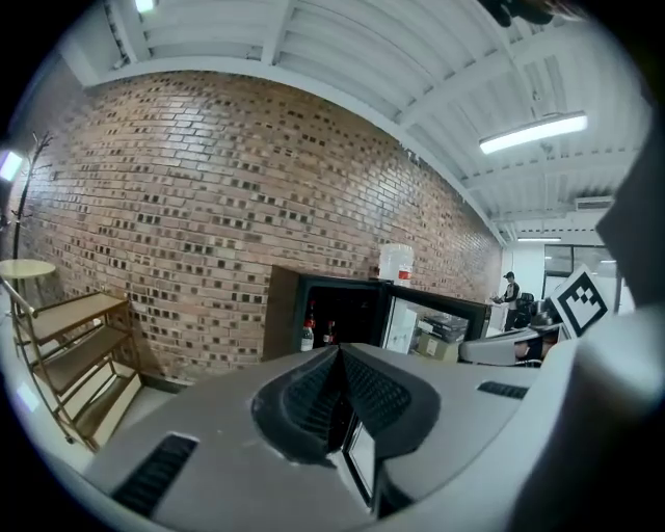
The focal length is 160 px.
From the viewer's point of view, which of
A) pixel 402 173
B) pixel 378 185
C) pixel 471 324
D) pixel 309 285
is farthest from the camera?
pixel 402 173

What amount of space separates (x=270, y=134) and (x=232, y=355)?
1.497 m

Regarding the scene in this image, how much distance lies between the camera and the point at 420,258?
1.525 m

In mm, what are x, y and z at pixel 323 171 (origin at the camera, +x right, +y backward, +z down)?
(-87, -1043, -627)

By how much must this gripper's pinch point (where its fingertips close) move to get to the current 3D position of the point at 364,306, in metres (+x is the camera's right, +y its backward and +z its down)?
(0.113, -0.544, 0.146)

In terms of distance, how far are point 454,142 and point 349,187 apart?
6.197 ft

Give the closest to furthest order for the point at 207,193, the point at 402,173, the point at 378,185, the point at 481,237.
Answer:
the point at 207,193, the point at 378,185, the point at 402,173, the point at 481,237

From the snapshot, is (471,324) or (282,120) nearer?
(471,324)

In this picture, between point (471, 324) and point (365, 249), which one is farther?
point (365, 249)

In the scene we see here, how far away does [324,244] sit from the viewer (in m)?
1.070

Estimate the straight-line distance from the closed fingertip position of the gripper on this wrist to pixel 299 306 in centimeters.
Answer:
34.4

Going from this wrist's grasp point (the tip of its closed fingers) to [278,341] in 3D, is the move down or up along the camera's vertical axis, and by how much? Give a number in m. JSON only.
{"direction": "down", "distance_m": 0.240}

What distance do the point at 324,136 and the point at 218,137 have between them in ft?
2.473

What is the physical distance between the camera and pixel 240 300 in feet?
2.785

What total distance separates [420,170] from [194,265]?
2.198m

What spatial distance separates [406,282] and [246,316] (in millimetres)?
1088

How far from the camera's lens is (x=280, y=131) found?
2.915ft

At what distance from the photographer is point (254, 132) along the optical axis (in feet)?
2.675

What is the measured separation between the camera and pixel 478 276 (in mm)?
2439

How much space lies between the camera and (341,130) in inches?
42.82

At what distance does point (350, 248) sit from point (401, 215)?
2.115 feet

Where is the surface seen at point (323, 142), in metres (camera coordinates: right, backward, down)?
(-0.092, -1.031, -0.881)

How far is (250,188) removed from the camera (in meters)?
0.847

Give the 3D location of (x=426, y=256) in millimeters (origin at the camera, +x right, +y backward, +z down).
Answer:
(984, -1577, -36)

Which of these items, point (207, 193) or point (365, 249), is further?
point (365, 249)

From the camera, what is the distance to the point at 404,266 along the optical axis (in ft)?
3.449

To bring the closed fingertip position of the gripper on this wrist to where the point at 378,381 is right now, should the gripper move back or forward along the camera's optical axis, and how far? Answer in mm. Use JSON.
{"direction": "back", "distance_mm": 46}
